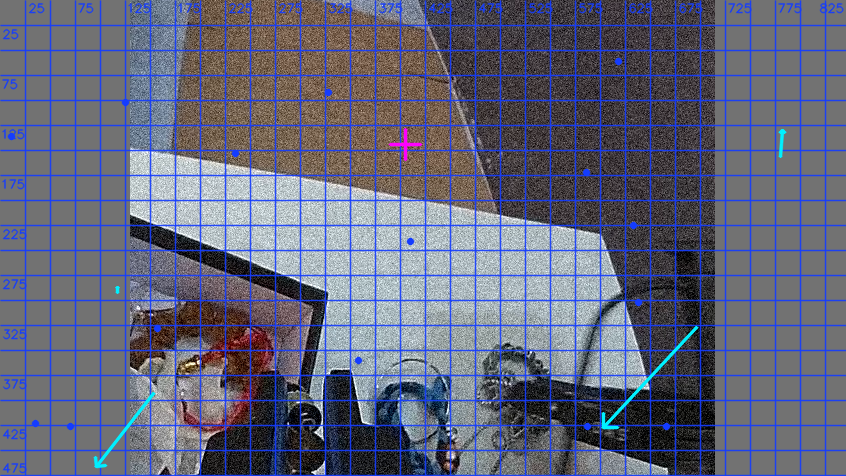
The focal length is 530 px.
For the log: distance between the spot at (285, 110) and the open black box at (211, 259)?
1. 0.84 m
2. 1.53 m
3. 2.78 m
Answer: 1. 0.84 m
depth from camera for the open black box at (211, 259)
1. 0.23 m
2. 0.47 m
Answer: 1. 0.23 m
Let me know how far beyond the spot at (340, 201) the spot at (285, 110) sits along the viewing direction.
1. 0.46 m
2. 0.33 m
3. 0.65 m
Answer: 3. 0.65 m
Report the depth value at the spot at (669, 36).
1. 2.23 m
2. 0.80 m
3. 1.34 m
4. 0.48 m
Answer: 2. 0.80 m
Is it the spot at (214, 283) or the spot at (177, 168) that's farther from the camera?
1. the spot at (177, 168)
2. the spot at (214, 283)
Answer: 1. the spot at (177, 168)
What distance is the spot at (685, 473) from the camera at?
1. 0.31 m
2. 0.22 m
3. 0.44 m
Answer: 2. 0.22 m
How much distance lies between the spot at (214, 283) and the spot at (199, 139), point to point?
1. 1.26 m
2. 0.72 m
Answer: 2. 0.72 m
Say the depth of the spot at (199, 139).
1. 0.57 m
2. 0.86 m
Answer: 2. 0.86 m
